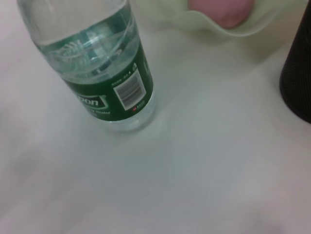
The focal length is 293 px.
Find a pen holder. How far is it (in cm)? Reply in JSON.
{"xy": [299, 73], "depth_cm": 20.8}
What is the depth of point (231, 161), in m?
0.230
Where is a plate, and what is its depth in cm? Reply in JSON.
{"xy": [204, 25], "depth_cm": 25.7}
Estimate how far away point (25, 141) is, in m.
0.267
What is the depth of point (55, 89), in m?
0.289
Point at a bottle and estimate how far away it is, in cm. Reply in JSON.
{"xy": [109, 73], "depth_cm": 17.9}
